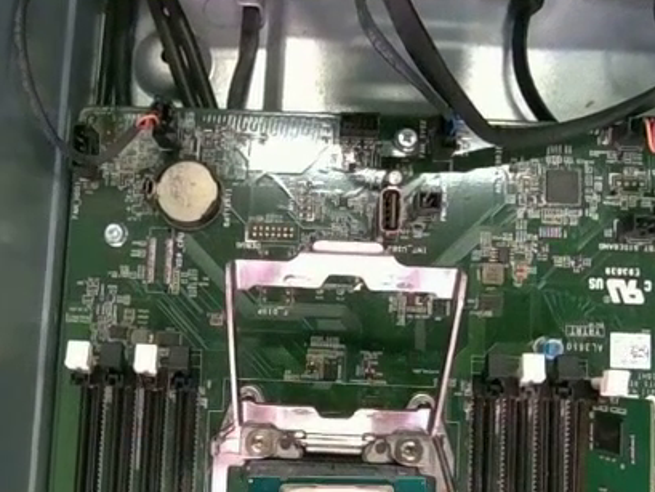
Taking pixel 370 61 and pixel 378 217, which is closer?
pixel 378 217

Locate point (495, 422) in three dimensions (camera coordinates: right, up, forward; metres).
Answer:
(0.052, -0.055, 0.197)

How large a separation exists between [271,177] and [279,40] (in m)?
0.057

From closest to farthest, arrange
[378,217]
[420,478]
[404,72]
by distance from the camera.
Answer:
[420,478], [404,72], [378,217]

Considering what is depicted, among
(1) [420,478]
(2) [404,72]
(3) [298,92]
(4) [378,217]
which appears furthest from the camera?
(3) [298,92]

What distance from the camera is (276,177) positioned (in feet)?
0.698

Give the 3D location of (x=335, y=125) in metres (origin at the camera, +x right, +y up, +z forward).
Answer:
(0.002, 0.040, 0.217)

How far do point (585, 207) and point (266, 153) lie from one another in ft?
0.349

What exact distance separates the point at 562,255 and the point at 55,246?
16.4cm

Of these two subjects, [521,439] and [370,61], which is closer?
[521,439]

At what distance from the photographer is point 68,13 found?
0.689 feet

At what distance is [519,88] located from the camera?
23.1 centimetres

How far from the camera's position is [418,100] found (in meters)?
0.233

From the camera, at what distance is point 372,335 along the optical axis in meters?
0.204

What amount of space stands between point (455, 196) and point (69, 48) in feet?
0.445

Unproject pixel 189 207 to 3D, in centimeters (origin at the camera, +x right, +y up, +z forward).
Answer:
(-4.4, 1.2, 20.4)

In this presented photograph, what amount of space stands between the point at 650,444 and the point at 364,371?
83 millimetres

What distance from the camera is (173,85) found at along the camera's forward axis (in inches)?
9.20

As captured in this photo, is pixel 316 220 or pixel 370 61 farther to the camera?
pixel 370 61

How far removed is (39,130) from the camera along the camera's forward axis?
7.50 inches

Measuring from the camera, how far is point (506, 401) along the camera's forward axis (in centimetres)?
19.7

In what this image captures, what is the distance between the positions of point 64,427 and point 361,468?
3.85 inches

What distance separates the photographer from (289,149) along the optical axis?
0.215 meters
